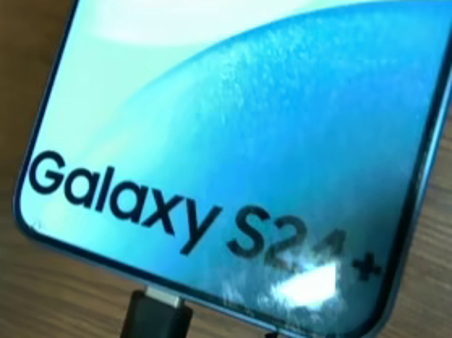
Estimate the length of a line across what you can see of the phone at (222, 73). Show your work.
Real span ≈ 7.2 cm
Edges: (67, 30), (438, 134)
Apparent span = √((438 − 67)² + (134 − 30)²) = 385 px
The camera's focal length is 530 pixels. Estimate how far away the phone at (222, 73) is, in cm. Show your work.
Distance from the camera = focal length × real span ÷ apparent span = 530 × 7.2 ÷ 385 = 9.9 cm
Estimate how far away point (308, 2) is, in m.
0.09
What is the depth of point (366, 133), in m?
0.08
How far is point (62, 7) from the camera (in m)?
0.38
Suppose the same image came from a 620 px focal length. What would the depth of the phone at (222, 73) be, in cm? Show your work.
Distance from the camera = focal length × real span ÷ apparent span = 620 × 7.2 ÷ 385 = 11.6 cm
